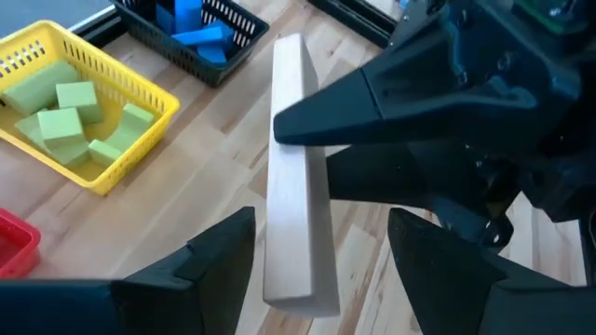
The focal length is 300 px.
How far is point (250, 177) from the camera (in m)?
0.343
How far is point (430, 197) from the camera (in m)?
0.126
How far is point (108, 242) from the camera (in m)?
0.268
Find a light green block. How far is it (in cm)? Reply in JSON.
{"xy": [30, 96], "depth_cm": 27.7}
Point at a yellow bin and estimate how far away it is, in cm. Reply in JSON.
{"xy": [44, 43], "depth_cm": 29.0}
